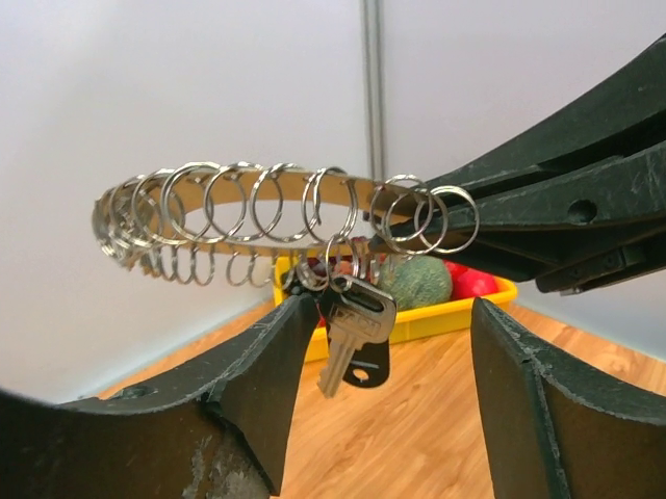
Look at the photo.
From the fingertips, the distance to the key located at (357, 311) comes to 0.013 meters.
